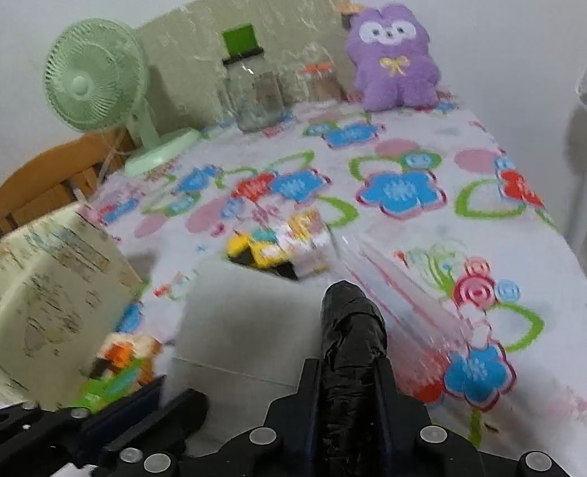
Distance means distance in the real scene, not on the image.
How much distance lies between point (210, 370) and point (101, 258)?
0.176 metres

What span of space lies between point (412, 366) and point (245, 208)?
0.793 ft

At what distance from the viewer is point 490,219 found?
23.8 centimetres

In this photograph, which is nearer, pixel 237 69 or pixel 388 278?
pixel 388 278

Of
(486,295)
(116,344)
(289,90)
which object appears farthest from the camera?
(289,90)

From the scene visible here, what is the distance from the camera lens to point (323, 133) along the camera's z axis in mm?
477

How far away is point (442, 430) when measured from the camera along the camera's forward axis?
0.069m

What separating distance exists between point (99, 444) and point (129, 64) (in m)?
0.548

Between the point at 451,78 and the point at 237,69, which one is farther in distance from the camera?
the point at 451,78

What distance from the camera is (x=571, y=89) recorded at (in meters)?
0.495

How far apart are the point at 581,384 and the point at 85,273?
337mm

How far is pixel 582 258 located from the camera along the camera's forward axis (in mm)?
751

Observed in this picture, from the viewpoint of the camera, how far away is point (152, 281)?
0.986 ft

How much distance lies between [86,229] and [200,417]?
0.192 m

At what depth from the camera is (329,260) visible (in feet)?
0.779

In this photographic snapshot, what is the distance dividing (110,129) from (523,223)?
0.632 m

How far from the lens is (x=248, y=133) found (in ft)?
1.889

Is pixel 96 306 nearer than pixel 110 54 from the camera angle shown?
Yes

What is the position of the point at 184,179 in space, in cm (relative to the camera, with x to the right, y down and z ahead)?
(-16.2, -8.9, 48.6)

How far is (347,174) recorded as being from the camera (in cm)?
35.1

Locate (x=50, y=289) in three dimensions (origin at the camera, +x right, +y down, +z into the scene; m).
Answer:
(-0.177, 0.028, 0.199)

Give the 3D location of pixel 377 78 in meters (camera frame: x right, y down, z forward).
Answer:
(0.119, -0.250, 0.477)

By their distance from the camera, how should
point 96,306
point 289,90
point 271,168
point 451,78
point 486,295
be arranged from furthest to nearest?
point 289,90 → point 451,78 → point 271,168 → point 96,306 → point 486,295
